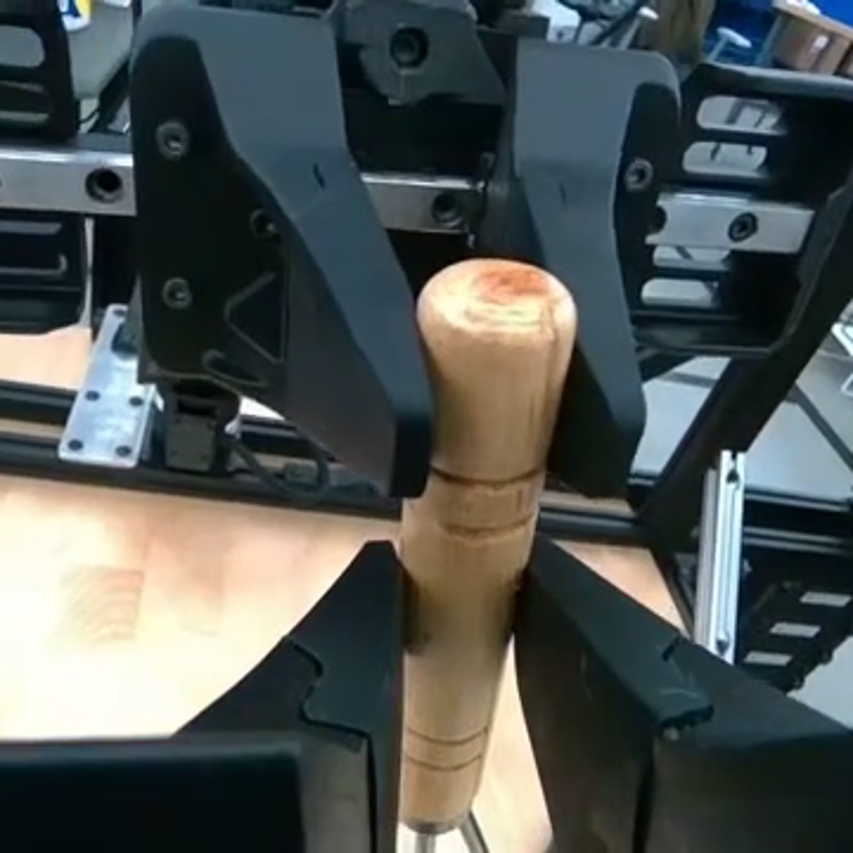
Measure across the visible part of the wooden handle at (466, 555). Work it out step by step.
Real span ≈ 1.6 cm
Edge pixels: (398, 550), (528, 561)
Span in pixels = √((528 - 398)² + (561 - 550)²) = 130 px
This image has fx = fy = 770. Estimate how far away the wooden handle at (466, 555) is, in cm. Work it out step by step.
Distance = focal length × real span / span in pixels = 770 × 1.6 / 130 = 9.5 cm
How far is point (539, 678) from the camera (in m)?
0.085
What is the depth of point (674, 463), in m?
0.568
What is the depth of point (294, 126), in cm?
10.7
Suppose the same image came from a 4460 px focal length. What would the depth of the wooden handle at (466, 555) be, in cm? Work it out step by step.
Distance = focal length × real span / span in pixels = 4460 × 1.6 / 130 = 54.9 cm
